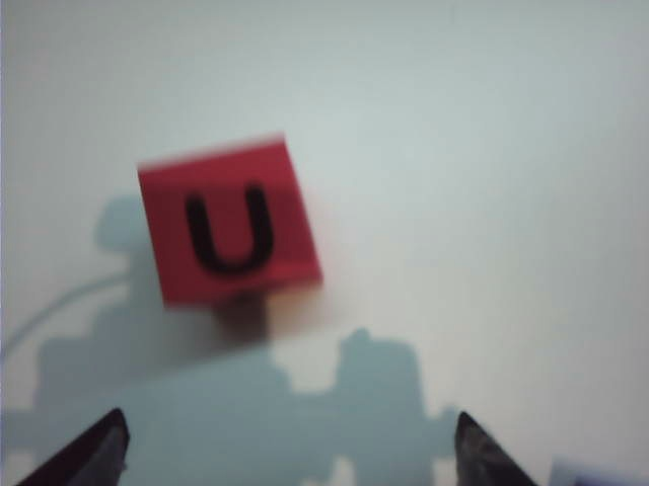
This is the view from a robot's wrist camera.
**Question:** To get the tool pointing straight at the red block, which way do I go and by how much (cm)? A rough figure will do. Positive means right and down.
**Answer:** (-3, -1)

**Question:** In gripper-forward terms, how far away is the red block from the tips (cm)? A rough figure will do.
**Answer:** 7

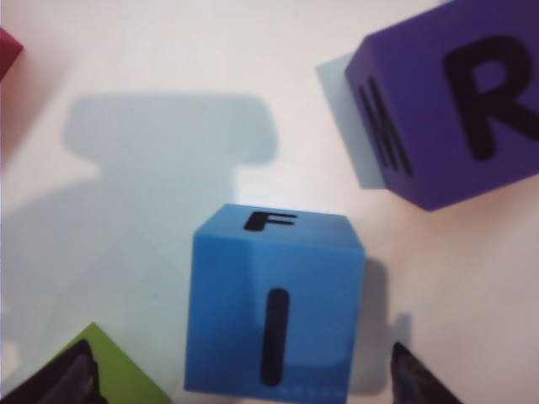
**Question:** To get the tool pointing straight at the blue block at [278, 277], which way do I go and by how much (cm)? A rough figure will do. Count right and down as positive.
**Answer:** (1, -1)

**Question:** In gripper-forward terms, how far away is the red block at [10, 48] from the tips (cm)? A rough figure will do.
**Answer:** 9

